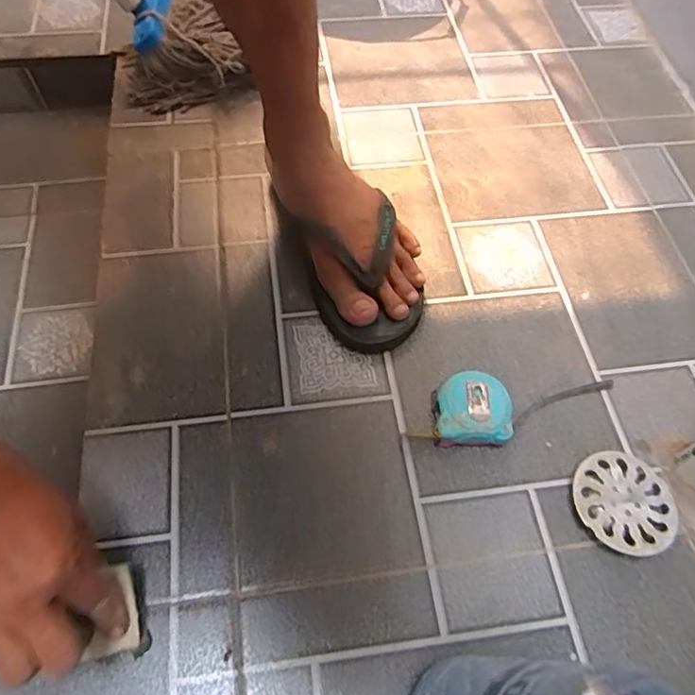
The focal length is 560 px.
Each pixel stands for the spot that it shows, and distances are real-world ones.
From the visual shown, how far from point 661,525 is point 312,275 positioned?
15.42 inches

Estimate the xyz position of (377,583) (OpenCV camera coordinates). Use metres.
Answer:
(0.024, 0.189, 0.450)

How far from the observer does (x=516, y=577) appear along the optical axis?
45.8 centimetres

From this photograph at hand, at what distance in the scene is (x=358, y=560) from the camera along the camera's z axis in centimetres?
45.8

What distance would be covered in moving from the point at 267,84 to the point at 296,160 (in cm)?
7.0

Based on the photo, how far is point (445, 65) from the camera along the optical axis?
30.26 inches

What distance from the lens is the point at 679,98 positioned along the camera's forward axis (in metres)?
0.756

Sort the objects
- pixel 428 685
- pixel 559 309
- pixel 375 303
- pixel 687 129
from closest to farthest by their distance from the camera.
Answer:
1. pixel 428 685
2. pixel 375 303
3. pixel 559 309
4. pixel 687 129

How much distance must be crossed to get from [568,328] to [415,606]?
0.313 metres

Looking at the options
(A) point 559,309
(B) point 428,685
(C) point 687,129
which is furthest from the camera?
(C) point 687,129

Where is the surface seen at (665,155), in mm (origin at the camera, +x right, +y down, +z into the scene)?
(396, -240, 697)

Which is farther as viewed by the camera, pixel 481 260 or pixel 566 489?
pixel 481 260

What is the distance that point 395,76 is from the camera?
29.51 inches

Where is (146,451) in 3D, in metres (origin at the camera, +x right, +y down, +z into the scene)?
(-0.177, 0.092, 0.487)

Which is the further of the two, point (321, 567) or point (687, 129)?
point (687, 129)

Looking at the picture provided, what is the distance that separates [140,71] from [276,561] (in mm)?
625

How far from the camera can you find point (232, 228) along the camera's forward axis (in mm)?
615

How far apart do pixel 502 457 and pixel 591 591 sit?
0.406ft

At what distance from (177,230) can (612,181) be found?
520 millimetres

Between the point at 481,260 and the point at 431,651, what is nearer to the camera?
the point at 431,651

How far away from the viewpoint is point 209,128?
0.686 metres

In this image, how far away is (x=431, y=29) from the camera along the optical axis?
80.7cm

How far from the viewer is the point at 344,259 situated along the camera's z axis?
20.83 inches
